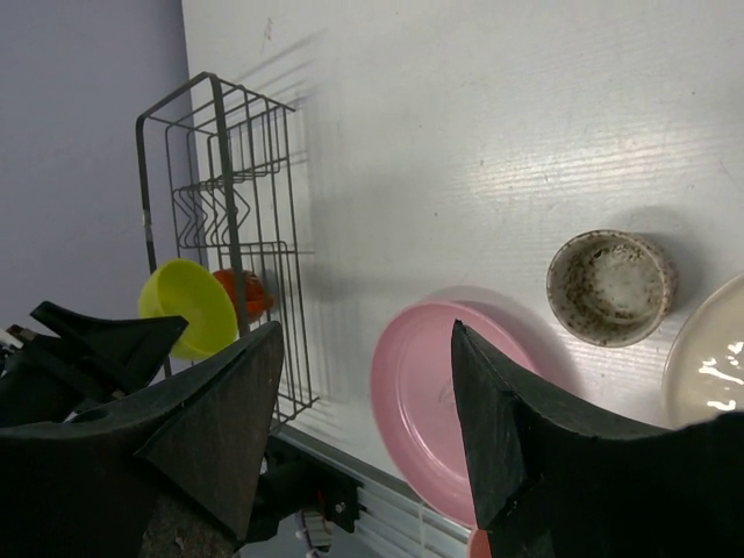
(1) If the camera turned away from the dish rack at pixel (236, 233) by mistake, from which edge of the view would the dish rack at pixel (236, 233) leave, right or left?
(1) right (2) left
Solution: 2
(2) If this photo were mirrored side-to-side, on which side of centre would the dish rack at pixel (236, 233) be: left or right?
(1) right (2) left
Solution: 1
